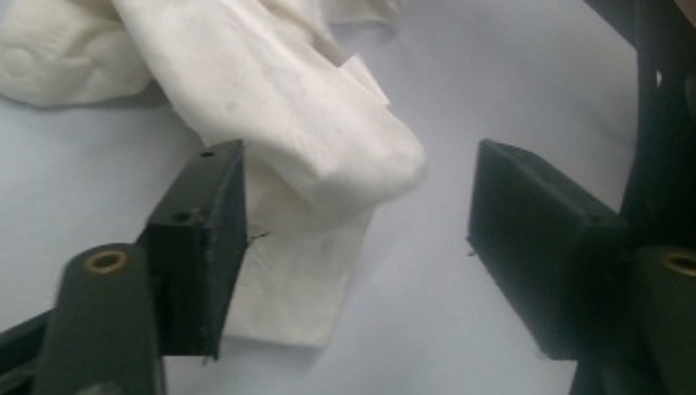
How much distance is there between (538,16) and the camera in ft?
1.261

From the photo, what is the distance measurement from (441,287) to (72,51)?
176 millimetres

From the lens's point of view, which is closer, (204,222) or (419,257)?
(204,222)

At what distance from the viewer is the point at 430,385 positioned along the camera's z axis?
0.190 metres

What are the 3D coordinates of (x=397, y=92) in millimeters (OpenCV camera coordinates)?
(27, -58, 260)

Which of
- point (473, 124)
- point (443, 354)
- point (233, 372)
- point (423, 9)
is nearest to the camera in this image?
point (233, 372)

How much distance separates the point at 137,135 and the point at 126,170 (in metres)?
0.016

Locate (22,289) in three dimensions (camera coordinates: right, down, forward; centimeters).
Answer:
(-9.6, 2.7, 13.3)

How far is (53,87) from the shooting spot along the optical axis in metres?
0.159

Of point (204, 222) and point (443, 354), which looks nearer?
point (204, 222)

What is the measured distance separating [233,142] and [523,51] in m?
0.304

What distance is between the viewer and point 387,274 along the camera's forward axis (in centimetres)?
20.2

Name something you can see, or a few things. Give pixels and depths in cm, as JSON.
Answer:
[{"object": "cloth", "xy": [287, 118], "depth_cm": 12.5}]

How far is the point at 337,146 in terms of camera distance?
0.128 m

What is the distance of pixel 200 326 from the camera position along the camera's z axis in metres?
0.072

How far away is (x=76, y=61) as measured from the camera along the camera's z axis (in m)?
0.160

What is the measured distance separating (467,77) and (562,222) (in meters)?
0.235

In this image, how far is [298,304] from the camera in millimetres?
176
